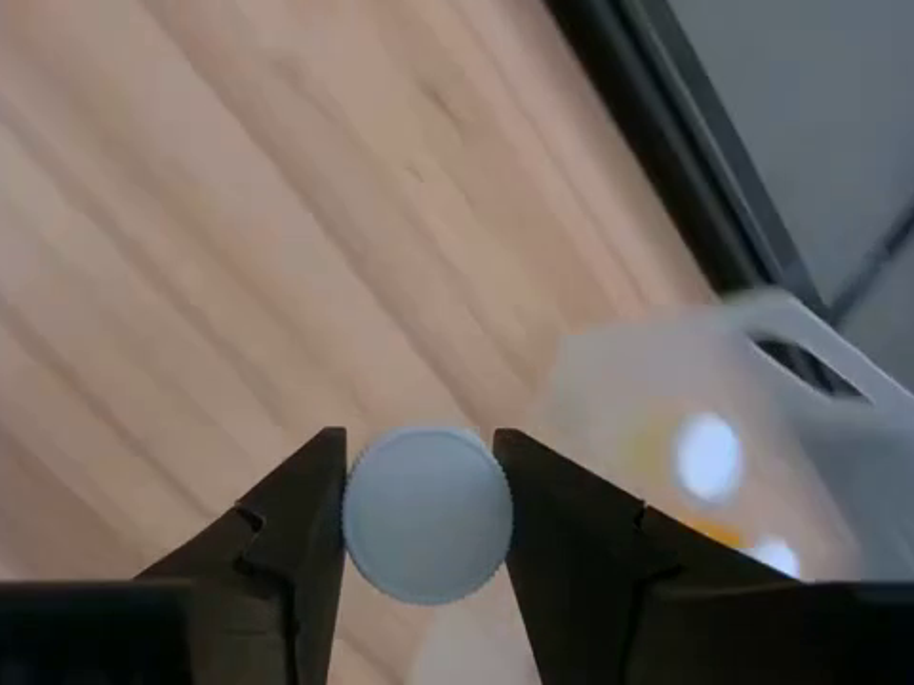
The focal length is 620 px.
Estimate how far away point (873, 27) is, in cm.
109.1
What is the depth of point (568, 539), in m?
0.07
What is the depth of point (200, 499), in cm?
20.5
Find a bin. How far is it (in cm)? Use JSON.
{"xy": [755, 448], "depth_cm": 29.9}
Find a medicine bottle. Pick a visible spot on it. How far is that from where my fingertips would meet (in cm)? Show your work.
Where the fingertips would meet: pixel (428, 451), depth ≈ 10.9 cm
Medicine bottle: pixel (427, 514), depth ≈ 9.2 cm
Forward = object depth - fingertip depth = 9.2 - 10.9 = -1.7 cm
Right of the fingertips ≈ -0.2 cm
Down from the fingertips ≈ 0.6 cm
Total distance = √(forward² + right² + down²) = √((-1.7)² + (-0.2)² + 0.6²) = 1.8 cm
